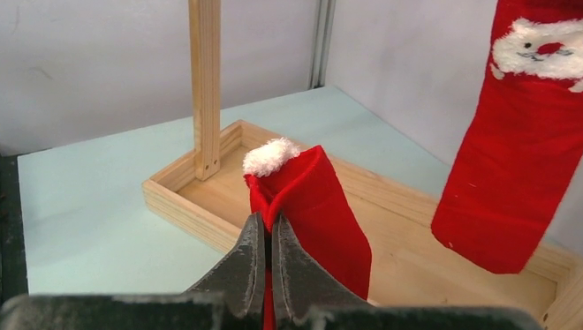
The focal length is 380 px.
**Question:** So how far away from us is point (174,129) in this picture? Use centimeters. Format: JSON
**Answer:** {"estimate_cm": 76.5}

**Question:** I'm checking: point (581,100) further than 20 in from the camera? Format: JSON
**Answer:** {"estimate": false}

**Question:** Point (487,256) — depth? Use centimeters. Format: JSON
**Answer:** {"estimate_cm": 30.9}

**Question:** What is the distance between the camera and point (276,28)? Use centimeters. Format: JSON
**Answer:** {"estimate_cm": 88.2}

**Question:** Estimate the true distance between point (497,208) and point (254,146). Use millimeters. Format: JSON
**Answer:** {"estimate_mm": 484}

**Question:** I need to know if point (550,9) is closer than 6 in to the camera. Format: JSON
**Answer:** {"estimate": false}

